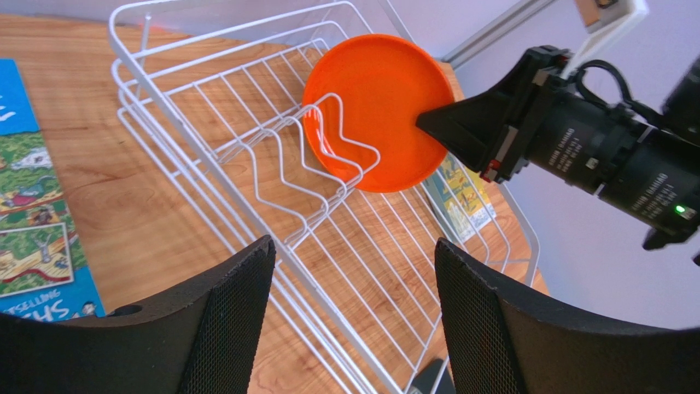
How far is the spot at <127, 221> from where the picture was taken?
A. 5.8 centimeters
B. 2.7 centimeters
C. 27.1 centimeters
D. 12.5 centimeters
C. 27.1 centimeters
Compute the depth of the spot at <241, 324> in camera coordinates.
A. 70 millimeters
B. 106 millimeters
B. 106 millimeters
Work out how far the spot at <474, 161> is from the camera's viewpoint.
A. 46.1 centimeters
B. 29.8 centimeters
B. 29.8 centimeters
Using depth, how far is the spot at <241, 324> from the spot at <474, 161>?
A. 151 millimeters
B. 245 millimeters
B. 245 millimeters
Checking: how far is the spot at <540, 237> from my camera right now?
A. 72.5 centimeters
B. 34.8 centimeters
A. 72.5 centimeters
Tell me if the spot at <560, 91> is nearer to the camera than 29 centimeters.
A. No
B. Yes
B. Yes
